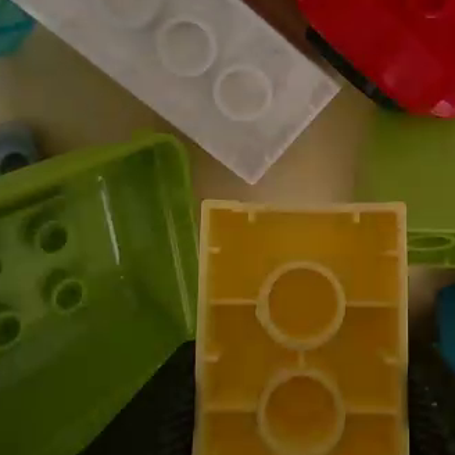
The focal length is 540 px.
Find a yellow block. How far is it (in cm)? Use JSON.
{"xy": [301, 350], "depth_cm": 8.0}
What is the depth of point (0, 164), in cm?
13.4
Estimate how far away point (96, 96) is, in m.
0.139
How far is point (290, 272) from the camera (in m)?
0.083
